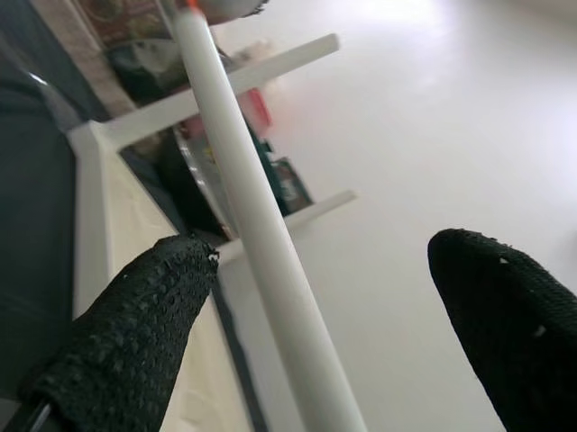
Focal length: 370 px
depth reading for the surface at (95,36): 94cm.
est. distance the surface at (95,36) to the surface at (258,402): 102cm.
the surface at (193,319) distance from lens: 9cm.
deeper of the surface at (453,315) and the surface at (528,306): The surface at (453,315).
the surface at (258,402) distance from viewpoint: 86cm.
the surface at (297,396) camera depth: 11cm.
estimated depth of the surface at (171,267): 8cm.
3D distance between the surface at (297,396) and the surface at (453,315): 5cm.
